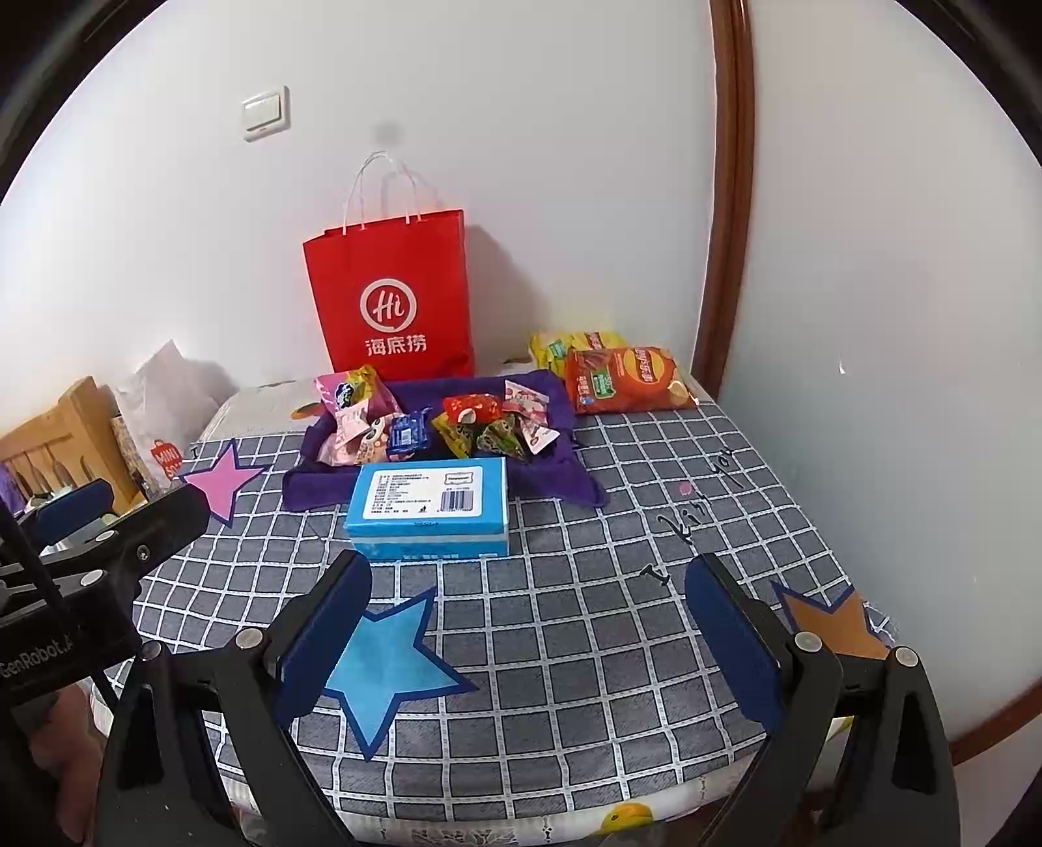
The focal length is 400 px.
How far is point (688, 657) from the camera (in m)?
0.287
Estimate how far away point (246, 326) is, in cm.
60.1
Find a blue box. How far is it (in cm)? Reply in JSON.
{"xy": [410, 510], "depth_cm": 35.8}
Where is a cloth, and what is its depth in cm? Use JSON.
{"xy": [555, 472], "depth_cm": 43.5}
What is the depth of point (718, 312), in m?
0.703
